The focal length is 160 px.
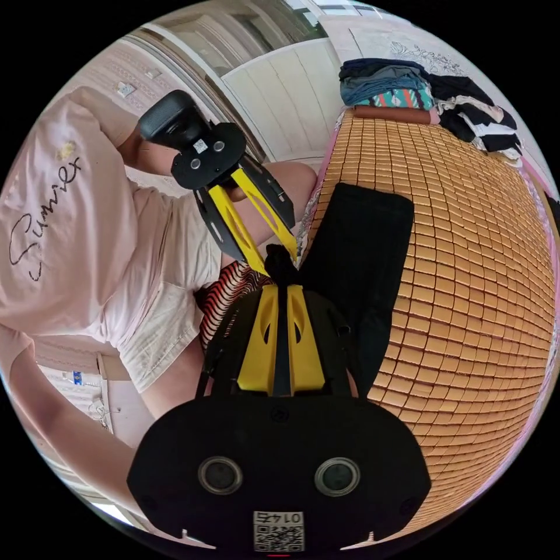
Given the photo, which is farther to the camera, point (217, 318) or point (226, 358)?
point (217, 318)

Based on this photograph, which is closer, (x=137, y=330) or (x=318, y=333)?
(x=318, y=333)

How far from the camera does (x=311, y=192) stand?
1.245 ft

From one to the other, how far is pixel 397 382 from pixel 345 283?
0.18 m

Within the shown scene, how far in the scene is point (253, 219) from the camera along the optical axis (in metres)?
0.36

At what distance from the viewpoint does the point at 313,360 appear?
0.07 meters

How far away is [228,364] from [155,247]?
0.30 m

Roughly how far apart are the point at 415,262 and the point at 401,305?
0.08 metres

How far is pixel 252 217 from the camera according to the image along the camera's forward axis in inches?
13.90

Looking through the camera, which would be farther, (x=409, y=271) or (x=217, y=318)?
(x=217, y=318)

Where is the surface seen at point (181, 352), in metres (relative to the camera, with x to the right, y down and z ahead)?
(-0.223, 0.150, 0.304)

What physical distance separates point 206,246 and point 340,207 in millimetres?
289

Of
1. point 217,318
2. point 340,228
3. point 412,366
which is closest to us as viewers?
point 412,366

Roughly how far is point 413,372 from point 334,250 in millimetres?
243

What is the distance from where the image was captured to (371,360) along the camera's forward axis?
7.91 inches

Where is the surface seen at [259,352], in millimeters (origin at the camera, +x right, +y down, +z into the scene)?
(-10, 31, 71)

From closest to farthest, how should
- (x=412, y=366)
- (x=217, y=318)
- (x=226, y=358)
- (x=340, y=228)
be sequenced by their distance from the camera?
1. (x=226, y=358)
2. (x=412, y=366)
3. (x=340, y=228)
4. (x=217, y=318)

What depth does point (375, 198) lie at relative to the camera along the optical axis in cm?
25.3

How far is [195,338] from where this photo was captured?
0.36 metres

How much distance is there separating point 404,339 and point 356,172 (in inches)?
14.32

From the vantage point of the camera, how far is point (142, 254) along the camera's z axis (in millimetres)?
221

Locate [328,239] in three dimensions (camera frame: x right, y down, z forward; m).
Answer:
(0.084, -0.082, 0.279)

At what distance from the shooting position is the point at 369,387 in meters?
0.19
